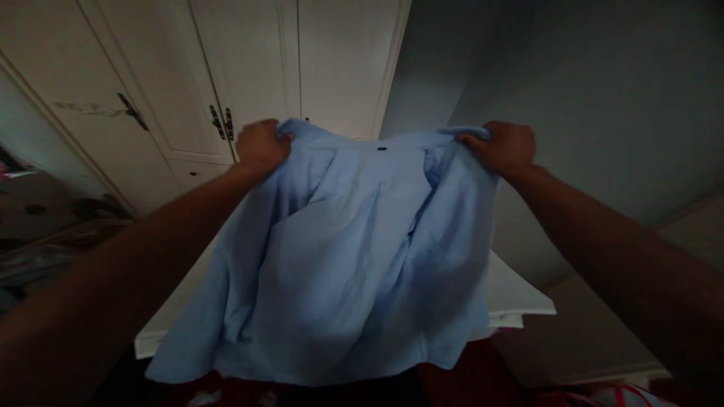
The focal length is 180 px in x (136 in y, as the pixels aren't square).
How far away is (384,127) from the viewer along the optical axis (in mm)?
1092

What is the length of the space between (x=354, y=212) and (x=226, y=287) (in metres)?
0.28

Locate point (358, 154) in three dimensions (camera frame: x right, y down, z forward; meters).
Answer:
(-0.002, -0.129, 0.344)

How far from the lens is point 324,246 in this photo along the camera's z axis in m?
0.32

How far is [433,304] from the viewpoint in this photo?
0.35m

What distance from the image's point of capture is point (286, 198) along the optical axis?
32.8 cm

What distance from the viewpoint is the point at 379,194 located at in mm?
329

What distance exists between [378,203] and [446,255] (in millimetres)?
188

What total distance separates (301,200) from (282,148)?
0.13 metres

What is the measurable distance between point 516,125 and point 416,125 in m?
1.20

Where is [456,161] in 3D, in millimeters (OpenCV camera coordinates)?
(186, -108, 336)

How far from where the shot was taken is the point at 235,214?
0.30 metres

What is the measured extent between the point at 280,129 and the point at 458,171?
34.4cm

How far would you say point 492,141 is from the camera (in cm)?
27.8

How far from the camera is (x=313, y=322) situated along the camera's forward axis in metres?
0.33

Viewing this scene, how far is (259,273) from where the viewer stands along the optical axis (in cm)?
31.5

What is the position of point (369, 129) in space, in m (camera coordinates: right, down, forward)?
(0.064, -0.605, 1.070)

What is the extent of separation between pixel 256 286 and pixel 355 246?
197 mm
